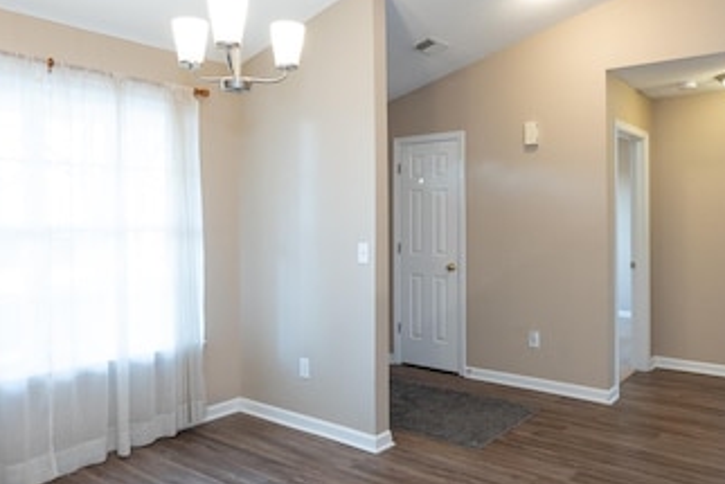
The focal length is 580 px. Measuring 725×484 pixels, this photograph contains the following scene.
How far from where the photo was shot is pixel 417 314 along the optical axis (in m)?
5.46

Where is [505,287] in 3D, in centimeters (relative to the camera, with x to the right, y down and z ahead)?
(121, 36, 486)

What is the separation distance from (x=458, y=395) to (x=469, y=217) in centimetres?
150

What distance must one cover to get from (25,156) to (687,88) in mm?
4959

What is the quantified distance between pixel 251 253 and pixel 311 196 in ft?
2.34

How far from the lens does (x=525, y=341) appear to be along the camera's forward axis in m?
4.78

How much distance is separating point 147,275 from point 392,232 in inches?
100

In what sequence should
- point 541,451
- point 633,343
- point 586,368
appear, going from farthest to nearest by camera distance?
point 633,343 → point 586,368 → point 541,451

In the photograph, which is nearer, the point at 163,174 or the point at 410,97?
the point at 163,174

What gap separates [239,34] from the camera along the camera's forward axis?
6.30ft

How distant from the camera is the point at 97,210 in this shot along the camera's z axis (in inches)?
134

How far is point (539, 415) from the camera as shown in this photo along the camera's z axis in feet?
13.6

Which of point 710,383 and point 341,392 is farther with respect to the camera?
point 710,383

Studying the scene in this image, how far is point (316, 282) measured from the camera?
380 centimetres

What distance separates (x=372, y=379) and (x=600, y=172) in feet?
7.51

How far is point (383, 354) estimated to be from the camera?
3.61 m

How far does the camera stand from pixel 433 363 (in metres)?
5.37

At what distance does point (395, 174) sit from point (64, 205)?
3050 millimetres

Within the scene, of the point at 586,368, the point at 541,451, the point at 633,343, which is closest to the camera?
the point at 541,451

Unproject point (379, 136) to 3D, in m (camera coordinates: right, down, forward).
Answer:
(0.11, -0.65, 3.46)

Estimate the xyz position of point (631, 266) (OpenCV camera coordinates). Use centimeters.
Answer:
(244, 21, 519)

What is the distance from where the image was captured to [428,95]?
5.22 metres
